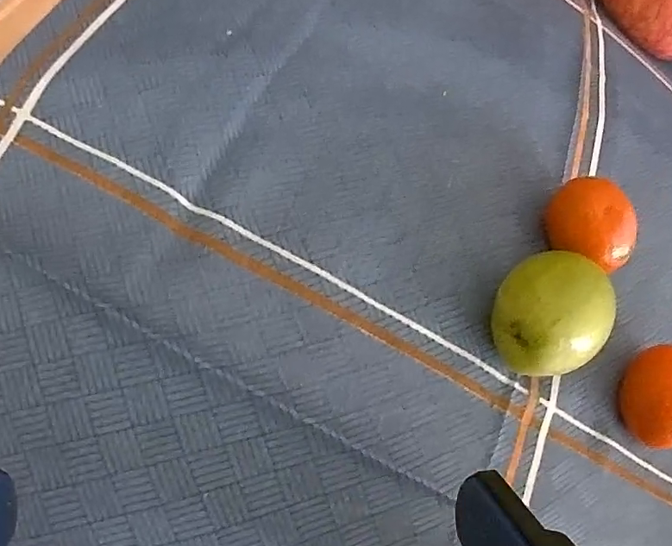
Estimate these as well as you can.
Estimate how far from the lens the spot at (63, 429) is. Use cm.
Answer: 12.0
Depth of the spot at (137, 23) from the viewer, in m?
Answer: 0.164
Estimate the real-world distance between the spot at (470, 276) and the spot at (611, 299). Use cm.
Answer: 4.9
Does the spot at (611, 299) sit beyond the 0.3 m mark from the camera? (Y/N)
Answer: N
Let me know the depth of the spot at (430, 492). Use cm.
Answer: 14.8
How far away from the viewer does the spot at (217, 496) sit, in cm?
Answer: 12.9
